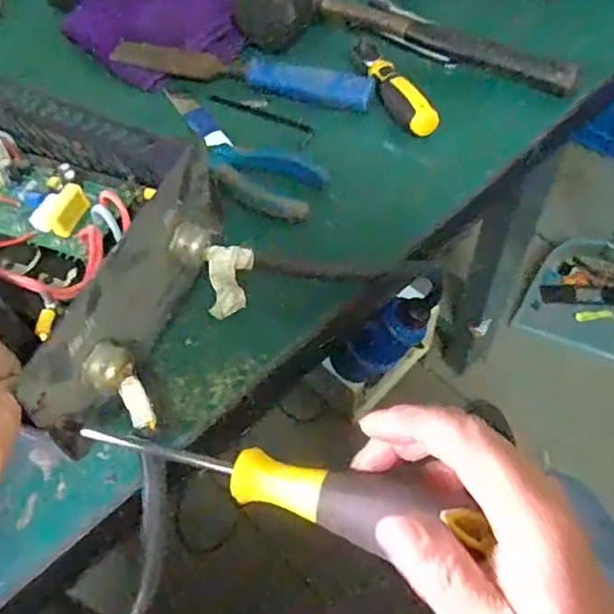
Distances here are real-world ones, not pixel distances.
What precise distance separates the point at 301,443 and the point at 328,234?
79.1 centimetres

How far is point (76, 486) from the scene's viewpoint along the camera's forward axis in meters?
0.334

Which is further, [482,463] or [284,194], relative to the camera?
[284,194]

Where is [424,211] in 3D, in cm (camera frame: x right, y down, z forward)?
(8.2, -6.7, 42.6)

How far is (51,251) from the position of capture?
35.3 centimetres

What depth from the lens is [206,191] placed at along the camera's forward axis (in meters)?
0.380

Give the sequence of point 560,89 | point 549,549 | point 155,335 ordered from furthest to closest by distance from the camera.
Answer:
point 560,89, point 155,335, point 549,549

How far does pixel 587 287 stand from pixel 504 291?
0.207 m

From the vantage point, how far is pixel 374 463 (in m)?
0.260

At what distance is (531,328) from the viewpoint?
1.351m

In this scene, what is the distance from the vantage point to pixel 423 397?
1228 millimetres

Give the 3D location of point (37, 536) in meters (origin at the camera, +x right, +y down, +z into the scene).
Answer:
(-0.141, 0.120, 0.323)

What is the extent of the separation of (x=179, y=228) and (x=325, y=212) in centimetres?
12.0

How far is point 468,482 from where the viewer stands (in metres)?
0.222

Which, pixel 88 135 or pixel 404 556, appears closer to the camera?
pixel 404 556

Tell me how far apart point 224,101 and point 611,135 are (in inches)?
57.58

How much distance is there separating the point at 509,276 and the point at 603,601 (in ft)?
3.769

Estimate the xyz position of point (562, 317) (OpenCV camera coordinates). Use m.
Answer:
(0.555, 0.022, 1.327)

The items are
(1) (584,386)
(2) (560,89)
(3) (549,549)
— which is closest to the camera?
(3) (549,549)

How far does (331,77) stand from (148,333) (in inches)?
10.55

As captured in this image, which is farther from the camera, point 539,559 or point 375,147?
point 375,147

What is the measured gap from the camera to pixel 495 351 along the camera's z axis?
1.381 meters

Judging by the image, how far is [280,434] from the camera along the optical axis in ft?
3.784
